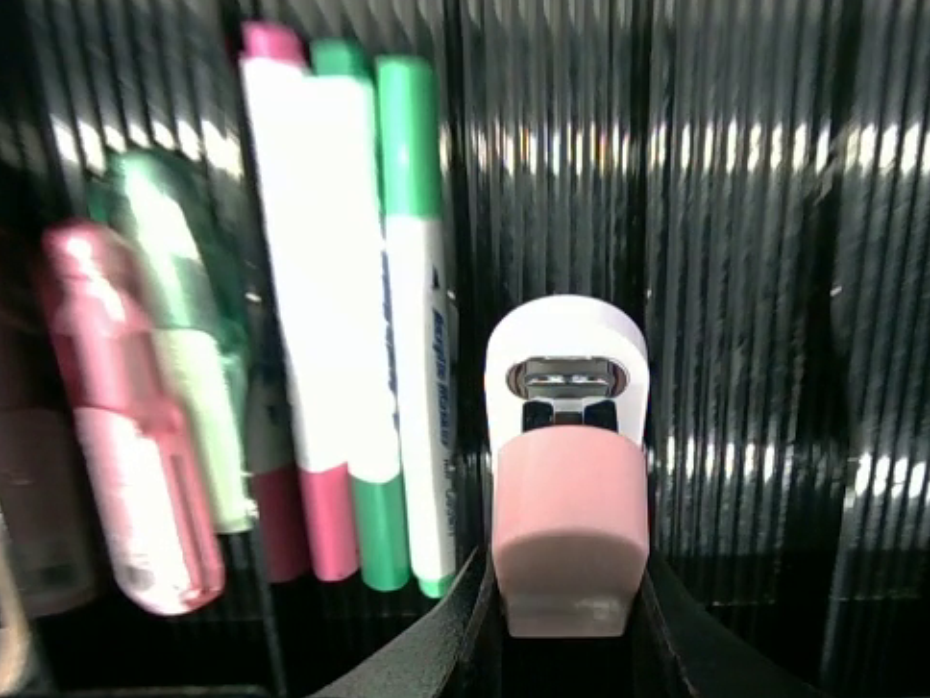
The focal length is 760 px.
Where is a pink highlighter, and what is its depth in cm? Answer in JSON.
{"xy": [133, 431], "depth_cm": 15.5}
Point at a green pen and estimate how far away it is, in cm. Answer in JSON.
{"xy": [150, 197], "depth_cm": 15.2}
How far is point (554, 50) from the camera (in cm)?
15.5
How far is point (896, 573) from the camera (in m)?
0.208
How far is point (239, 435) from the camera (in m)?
0.168
